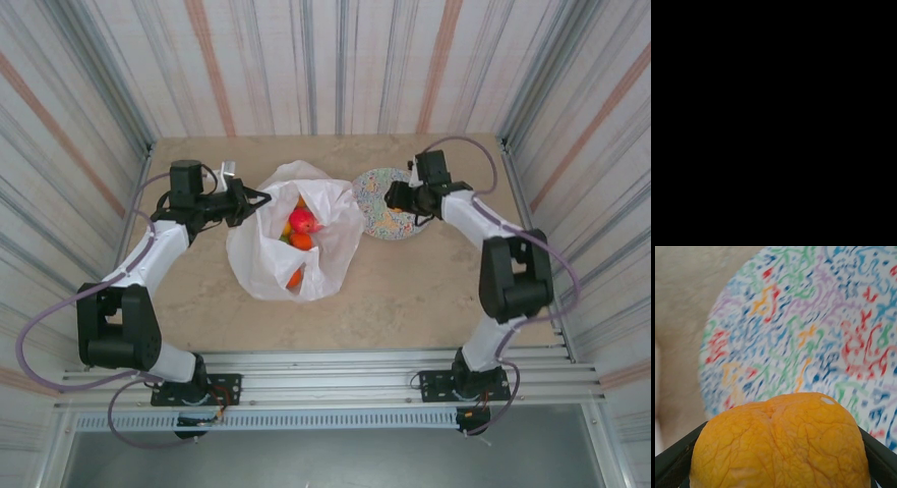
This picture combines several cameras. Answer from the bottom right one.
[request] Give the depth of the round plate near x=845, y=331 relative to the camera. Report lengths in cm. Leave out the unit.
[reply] 17.5
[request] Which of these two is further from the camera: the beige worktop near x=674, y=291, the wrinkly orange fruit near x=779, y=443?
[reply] beige worktop
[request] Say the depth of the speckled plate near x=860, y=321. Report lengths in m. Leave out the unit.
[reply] 0.171
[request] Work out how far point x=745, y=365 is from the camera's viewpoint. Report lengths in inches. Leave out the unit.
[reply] 8.3
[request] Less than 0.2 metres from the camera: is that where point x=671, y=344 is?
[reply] Nope
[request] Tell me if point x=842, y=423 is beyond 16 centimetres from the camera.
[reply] Nope
